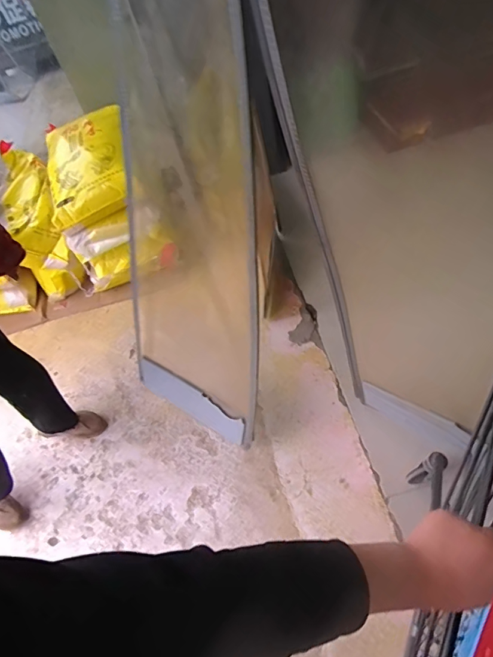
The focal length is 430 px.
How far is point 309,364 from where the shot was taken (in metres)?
1.50

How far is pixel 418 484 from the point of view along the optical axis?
45.63 inches

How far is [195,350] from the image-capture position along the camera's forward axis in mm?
1523

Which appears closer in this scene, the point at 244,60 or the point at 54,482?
the point at 244,60

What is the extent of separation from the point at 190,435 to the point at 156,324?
0.39 meters

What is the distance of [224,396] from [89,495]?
54.9 cm

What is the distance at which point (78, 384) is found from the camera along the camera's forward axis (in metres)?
1.66

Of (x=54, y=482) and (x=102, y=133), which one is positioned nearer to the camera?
(x=54, y=482)

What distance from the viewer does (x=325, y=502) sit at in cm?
124.9

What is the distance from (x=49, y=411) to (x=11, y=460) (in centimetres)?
31.0

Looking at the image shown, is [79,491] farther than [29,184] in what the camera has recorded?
No

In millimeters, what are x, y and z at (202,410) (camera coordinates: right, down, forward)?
(-145, 272, 1440)

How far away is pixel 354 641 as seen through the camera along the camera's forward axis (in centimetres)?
106.8

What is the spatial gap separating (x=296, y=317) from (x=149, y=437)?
672 mm

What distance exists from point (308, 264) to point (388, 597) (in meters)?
1.37

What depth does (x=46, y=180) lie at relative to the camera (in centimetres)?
166.2

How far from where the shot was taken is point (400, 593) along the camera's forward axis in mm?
395

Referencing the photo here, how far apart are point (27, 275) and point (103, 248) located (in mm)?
460

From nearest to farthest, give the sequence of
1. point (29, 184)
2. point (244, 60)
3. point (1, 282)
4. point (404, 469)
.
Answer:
1. point (244, 60)
2. point (404, 469)
3. point (29, 184)
4. point (1, 282)

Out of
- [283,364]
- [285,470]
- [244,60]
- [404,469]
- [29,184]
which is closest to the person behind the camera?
[244,60]

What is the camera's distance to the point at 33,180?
1687 mm

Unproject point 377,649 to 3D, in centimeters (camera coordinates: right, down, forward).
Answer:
(31.2, 76.6, 104.6)

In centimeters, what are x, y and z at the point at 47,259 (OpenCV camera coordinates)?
(-79.8, -27.7, 171.9)
